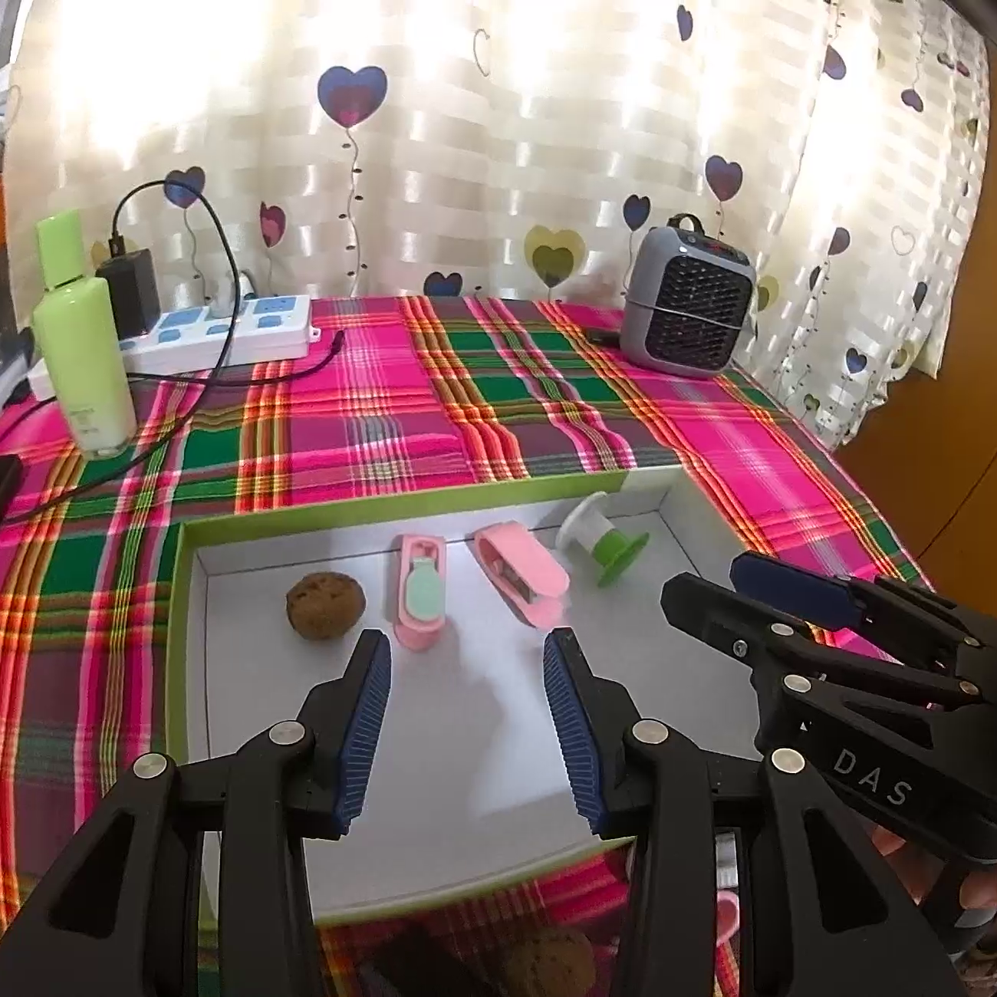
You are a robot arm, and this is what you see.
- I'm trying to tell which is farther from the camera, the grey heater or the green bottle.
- the grey heater
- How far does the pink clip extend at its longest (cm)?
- 5.0 centimeters
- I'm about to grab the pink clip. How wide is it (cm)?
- 2.7 centimeters
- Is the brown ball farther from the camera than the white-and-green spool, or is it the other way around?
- the white-and-green spool
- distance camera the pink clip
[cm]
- 19.5 centimeters
